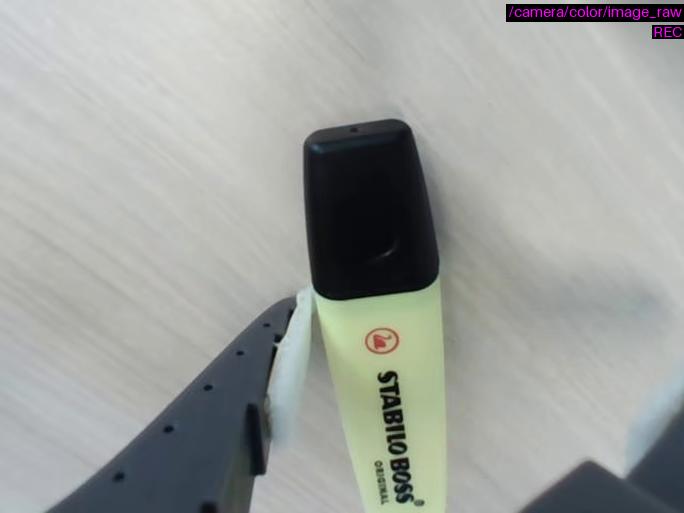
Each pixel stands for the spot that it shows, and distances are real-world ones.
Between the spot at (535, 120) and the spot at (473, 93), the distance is 1.9 cm.
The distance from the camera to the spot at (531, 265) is 12.0 cm.
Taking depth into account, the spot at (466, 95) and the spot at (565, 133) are 3.1 cm apart.
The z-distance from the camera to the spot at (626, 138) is 10.4 cm.
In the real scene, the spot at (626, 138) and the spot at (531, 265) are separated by 4.3 cm, point to point.
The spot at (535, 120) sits 10.3 cm from the camera.
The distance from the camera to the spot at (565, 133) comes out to 10.4 cm.
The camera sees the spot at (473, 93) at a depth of 10.1 cm.
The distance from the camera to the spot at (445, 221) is 11.5 cm.
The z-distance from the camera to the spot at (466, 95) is 10.1 cm.
